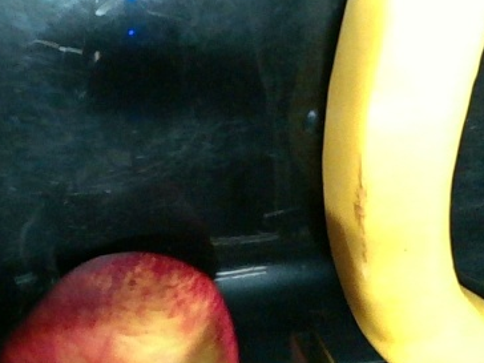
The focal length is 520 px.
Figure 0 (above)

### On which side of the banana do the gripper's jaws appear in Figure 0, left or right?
left

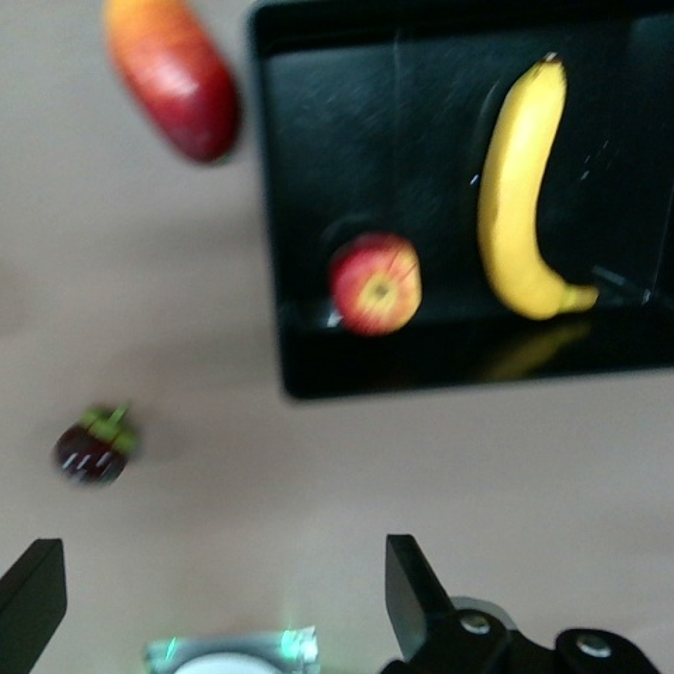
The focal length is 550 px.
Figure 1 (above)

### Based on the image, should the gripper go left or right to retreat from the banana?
left

